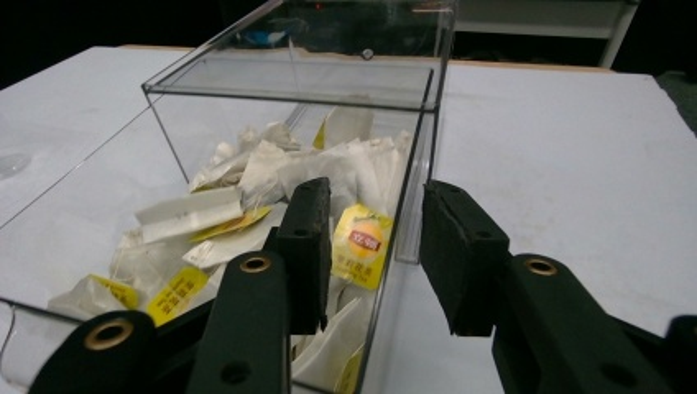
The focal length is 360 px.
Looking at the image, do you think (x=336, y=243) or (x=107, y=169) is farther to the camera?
(x=107, y=169)

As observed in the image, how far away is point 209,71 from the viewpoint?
8.92 inches

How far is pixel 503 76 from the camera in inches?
16.19

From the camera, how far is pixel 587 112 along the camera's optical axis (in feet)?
1.130

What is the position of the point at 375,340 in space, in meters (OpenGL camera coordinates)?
(0.015, -0.079, -0.195)

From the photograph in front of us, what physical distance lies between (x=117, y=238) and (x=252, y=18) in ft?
0.637

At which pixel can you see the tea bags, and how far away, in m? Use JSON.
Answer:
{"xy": [272, 183], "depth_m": 0.179}

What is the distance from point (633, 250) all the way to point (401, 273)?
14.8 centimetres

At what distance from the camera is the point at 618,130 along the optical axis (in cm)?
32.0

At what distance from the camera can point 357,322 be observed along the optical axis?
140 mm

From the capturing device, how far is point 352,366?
0.436 feet

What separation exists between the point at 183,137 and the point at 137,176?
0.472 feet

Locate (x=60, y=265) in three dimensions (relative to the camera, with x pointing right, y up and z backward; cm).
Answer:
(-20.2, -4.8, -24.9)

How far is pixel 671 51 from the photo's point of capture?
5.310 ft

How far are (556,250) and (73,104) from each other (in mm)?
536

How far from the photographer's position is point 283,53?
1.040 ft

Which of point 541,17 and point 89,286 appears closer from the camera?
point 89,286

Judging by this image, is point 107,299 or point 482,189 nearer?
point 107,299
